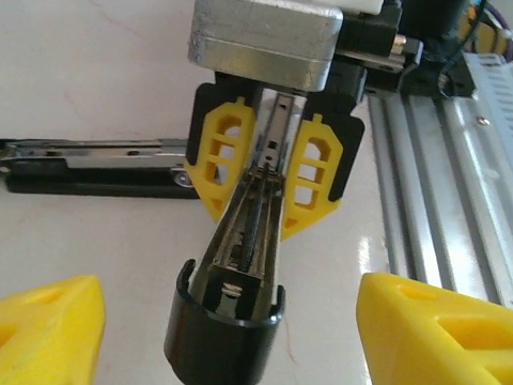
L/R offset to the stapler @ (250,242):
Right 0.6 cm
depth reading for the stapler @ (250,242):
12.8 cm
